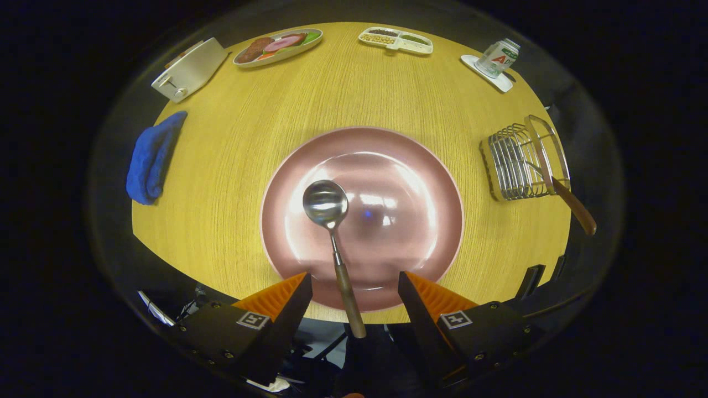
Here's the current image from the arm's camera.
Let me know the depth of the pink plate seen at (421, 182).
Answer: ~6.9 inches
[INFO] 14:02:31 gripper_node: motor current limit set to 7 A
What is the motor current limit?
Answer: 7 A
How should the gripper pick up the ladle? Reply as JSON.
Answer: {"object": "ladle", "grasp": "close the jaws around the handle", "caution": "lift gently so it doesn't scrape the dish"}
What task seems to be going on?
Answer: A two-jawed gripper seems to be about to pick up or has just put down a utensil on a table set with kitchen items.
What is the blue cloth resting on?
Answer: The wooden table
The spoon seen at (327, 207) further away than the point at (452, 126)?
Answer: no
